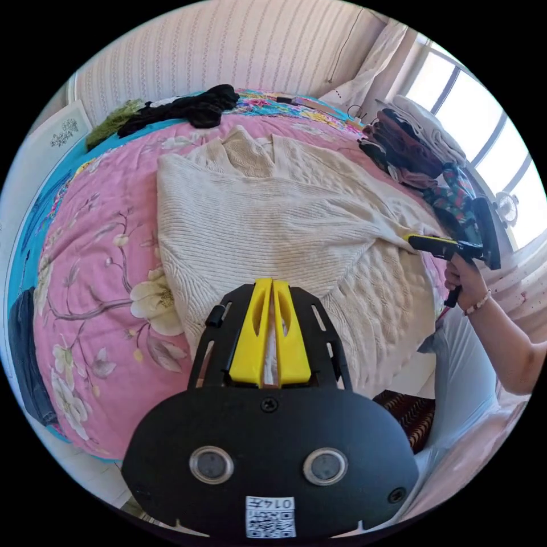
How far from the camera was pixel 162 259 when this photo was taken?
0.473ft

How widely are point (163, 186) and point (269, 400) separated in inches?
10.38

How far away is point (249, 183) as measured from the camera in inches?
9.15

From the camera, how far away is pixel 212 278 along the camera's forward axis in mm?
154

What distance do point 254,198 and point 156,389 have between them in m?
0.272

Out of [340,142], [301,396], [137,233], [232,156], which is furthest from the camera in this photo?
[340,142]

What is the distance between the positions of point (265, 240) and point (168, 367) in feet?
0.582

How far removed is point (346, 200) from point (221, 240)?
0.213 m

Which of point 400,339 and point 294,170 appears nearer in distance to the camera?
point 400,339

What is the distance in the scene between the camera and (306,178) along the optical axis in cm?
27.5

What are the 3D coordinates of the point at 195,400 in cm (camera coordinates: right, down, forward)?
(-3.0, 4.4, 4.4)

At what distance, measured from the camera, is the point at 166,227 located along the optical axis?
6.09 inches

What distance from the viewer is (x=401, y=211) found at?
0.908ft

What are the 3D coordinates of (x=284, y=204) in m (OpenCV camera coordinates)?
(0.012, -0.105, 0.214)

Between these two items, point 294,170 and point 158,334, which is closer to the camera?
point 158,334

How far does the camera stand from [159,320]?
136 millimetres

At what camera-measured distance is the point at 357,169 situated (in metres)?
0.310

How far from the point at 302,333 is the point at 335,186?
0.313 m

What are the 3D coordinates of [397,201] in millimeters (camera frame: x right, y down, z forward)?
(292, -184, 290)

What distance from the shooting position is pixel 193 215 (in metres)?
0.176

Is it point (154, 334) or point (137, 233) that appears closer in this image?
point (154, 334)

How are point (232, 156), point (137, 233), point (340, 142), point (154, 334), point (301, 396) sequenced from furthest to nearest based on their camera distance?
point (340, 142) → point (232, 156) → point (137, 233) → point (154, 334) → point (301, 396)

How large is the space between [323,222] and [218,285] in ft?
0.539
